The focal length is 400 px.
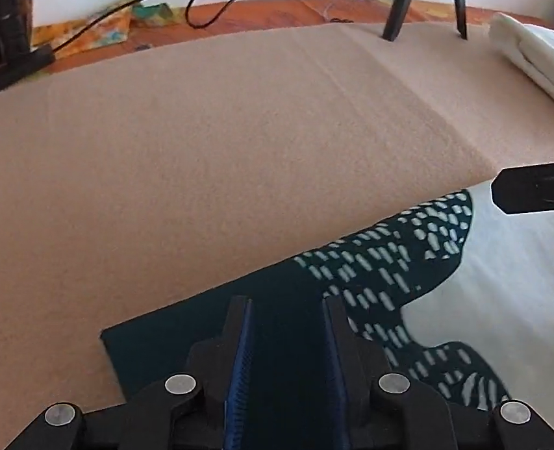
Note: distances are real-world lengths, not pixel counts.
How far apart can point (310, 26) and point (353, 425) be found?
364mm

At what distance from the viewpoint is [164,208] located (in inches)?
7.86

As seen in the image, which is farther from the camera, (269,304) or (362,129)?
(362,129)

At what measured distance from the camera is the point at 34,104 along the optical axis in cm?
24.9

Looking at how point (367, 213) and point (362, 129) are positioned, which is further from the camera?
point (362, 129)

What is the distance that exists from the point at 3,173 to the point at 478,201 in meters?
0.280

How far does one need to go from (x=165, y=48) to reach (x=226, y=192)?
173 mm

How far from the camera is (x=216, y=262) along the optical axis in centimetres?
18.2

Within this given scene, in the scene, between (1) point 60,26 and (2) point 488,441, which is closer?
(2) point 488,441

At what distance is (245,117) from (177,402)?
20.6cm

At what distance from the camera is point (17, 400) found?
0.426 ft

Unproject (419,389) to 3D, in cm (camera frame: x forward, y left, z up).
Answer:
(7.6, -3.0, -3.5)

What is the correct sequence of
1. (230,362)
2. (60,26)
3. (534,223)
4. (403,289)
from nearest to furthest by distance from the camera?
(230,362) → (403,289) → (534,223) → (60,26)

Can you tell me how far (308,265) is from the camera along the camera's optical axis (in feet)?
0.521

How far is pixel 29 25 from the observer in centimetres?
26.1

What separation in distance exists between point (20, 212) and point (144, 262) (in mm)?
85

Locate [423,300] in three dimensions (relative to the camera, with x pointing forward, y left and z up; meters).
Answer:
(0.151, -0.059, -0.031)

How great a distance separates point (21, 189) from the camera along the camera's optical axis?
19.8cm

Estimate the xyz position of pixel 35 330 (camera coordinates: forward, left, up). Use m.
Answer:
(0.151, 0.108, -0.048)

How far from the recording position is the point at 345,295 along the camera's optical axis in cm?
15.1

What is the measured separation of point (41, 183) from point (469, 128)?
29.6 centimetres

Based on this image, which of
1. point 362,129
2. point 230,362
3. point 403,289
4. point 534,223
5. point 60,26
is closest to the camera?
point 230,362

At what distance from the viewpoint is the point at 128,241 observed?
0.607ft
